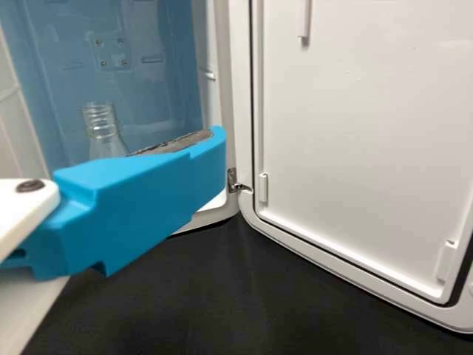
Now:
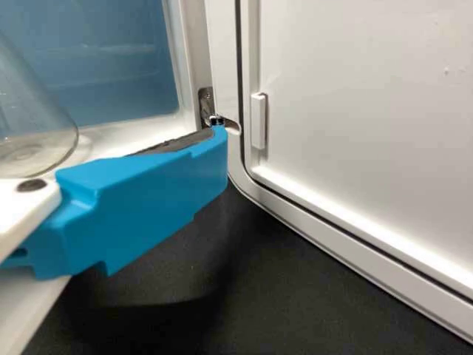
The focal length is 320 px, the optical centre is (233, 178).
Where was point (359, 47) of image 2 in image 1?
[308, 160]
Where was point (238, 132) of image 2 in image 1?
[251, 192]
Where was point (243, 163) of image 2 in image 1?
[254, 209]
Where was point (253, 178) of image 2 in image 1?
[260, 218]
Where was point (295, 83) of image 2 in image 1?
[281, 170]
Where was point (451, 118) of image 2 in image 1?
[343, 191]
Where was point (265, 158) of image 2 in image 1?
[266, 206]
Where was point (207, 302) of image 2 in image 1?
[241, 283]
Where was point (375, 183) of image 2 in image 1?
[320, 218]
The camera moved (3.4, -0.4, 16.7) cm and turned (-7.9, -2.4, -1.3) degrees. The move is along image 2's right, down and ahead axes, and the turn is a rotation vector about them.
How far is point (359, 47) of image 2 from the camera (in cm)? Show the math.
Same point in image 1: (308, 160)
Lens distortion: small
Without the rotation = (308, 160) rotated by (7.9, 2.4, 1.3) degrees = (325, 117)
Parallax in y = 117 − 47 = 70 px
Pixels from centre = 117 − 178 = -61 px
Depth = (focal length × move down − pixels from centre × move ahead) ÷ parallax = (320 × (-0.4) − (-61) × 16.7) ÷ 70 = (-128 − (-1018.7)) ÷ 70 = 890.7 ÷ 70 = 12.7 cm
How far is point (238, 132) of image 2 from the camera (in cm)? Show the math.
Same point in image 1: (251, 192)
Lens distortion: small
Without the rotation = (251, 192) rotated by (7.9, 2.4, 1.3) degrees = (265, 148)
Parallax in x = 265 − 238 = 27 px
Pixels from centre = 265 − 233 = 32 px
Depth = (focal length × move right − pixels from centre × move ahead) ÷ parallax = (320 × 3.4 − 32 × 16.7) ÷ 27 = (1088 − 534.4) ÷ 27 = 553.6 ÷ 27 = 20.5 cm
